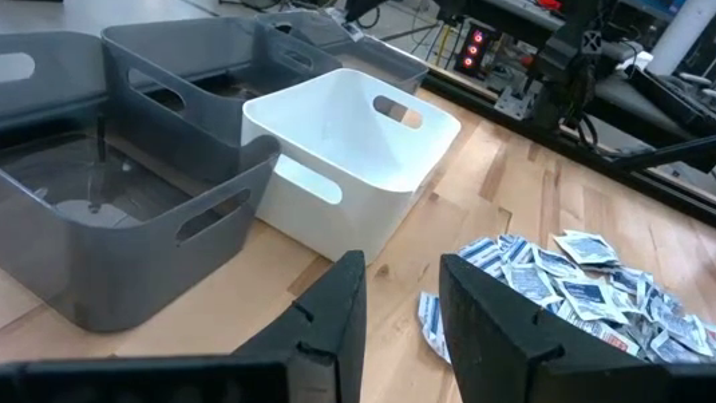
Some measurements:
Q1. Would the grey bin @ (94, 193) have to move rightward in the picture to reach its centre?
A1. yes

Q2. With the gripper at the image centre, which of its sides is more likely to bump the grey bin @ (94, 193), left or right?
A2. left

